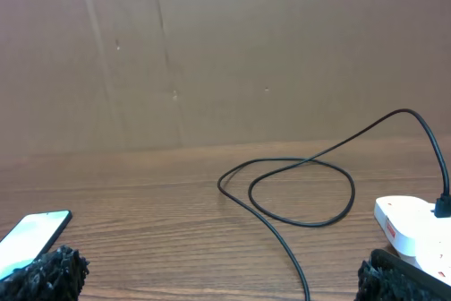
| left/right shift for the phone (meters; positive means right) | -0.267 |
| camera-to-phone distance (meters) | 0.387 |
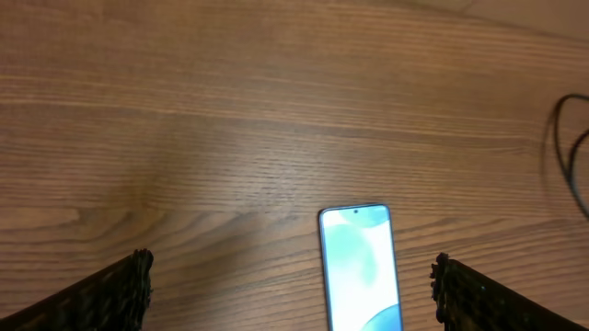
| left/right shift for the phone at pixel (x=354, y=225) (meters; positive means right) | +0.059 |
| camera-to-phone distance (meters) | 0.295 |
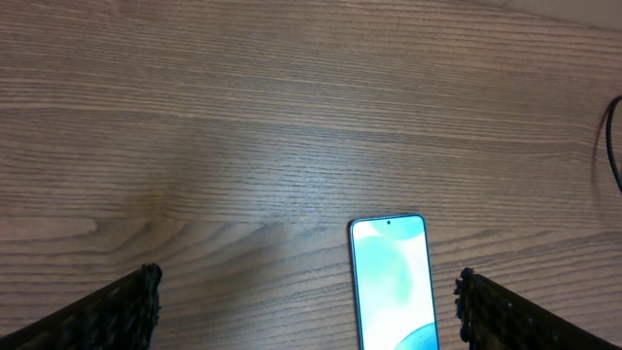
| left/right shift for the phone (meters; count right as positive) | +0.075 |
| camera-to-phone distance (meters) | 0.285 |
